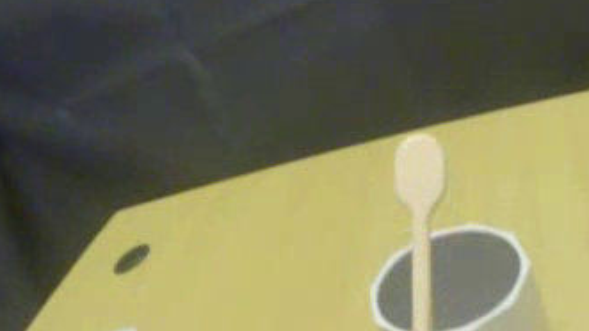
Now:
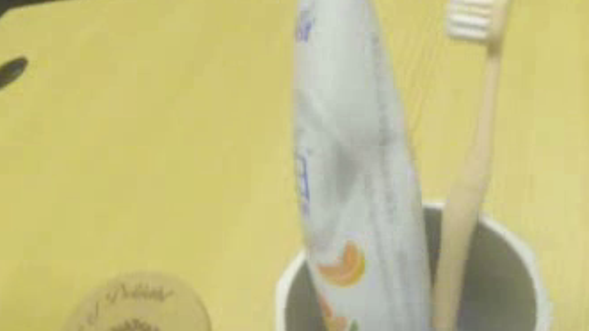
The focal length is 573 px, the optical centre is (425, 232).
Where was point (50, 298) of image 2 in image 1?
out of view
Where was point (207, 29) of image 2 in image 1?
[291, 195]
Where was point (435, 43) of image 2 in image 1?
[462, 167]
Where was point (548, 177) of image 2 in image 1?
[559, 229]
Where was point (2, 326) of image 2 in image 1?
out of view
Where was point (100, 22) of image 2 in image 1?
[201, 206]
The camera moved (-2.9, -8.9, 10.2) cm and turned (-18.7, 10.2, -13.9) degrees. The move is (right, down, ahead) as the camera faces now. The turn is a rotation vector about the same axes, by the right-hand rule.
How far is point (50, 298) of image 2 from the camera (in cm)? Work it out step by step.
In image 1: out of view, so can't triangulate
Depth by eye ≈ 28.3 cm
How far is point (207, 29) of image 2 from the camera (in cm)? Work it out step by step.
In image 1: (291, 195)
Lens distortion: too large to triangulate
Depth by eye ≈ 45.1 cm
